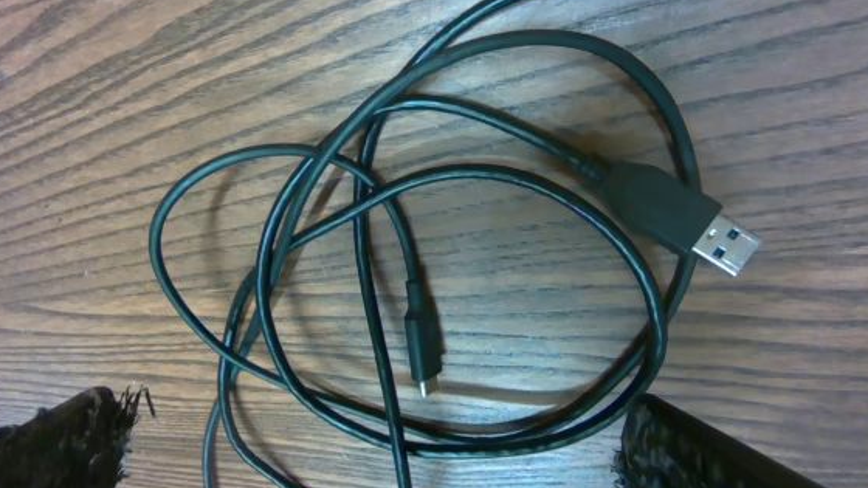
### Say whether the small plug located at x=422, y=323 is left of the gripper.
nope

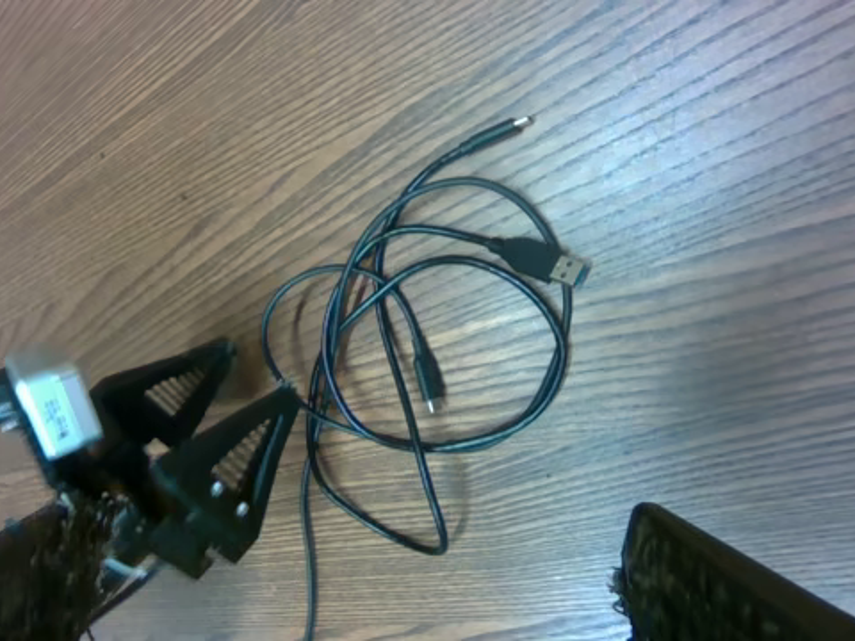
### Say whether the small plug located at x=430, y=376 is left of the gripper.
nope

